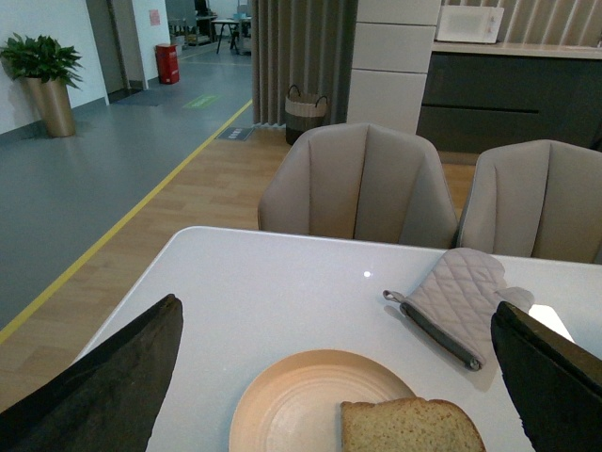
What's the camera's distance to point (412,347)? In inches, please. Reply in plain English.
21.2in, roughly.
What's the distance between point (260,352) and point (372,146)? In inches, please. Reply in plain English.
I get 21.4in.
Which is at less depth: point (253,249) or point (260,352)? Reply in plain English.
Point (260,352), by the look of it.
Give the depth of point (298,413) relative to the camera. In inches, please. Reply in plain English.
It's 17.5in away.
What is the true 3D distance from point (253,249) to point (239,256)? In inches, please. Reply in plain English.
It's about 1.5in.
